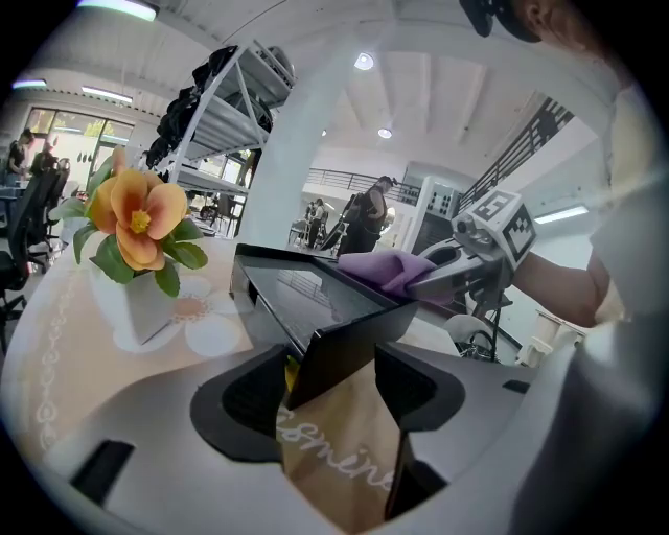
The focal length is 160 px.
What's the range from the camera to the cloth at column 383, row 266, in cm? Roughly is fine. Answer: Looks like 21cm.
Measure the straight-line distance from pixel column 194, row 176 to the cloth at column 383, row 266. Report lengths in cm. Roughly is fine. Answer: Roughly 100cm in a straight line.
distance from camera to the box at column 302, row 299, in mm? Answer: The camera is 152mm from the box at column 302, row 299.
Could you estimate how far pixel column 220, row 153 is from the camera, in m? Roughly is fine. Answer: Maybe 1.20m.
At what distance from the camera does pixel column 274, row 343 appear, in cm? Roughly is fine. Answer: Its depth is about 11cm.
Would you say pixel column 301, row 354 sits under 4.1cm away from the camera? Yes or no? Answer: No.
